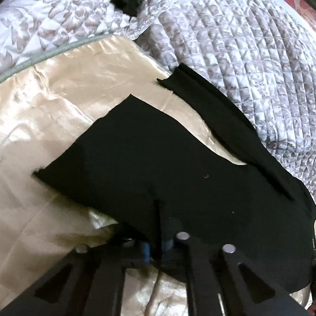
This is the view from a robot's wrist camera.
Question: delta depth point [143, 159] vs point [115, 194]? Tell me briefly.
Answer: The depth of point [143, 159] exceeds that of point [115, 194] by 3.0 cm.

Question: camera to point [247, 254] distance pls
Tell me briefly.
Answer: The z-distance from the camera to point [247, 254] is 11.7 cm.

Question: Is the camera more than 30 cm away from the black pants @ [156, 170]? (yes/no)
Answer: no

